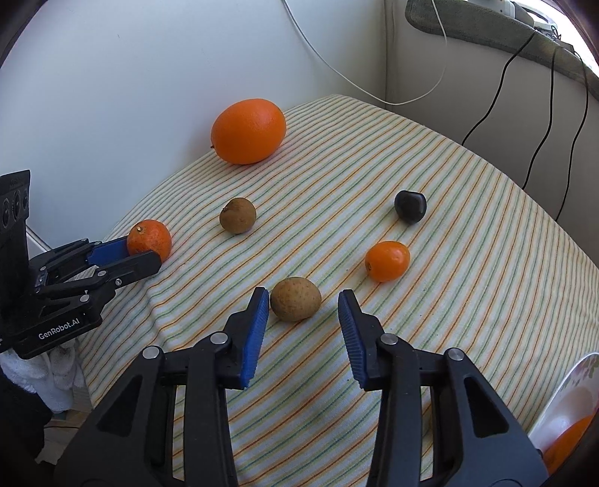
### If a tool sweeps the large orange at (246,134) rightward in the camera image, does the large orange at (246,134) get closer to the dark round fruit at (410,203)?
yes

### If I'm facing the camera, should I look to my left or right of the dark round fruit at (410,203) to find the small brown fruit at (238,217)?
right

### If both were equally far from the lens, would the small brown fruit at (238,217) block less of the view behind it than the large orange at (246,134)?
yes

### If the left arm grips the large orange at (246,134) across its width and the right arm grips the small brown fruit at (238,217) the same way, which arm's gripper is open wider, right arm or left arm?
left arm

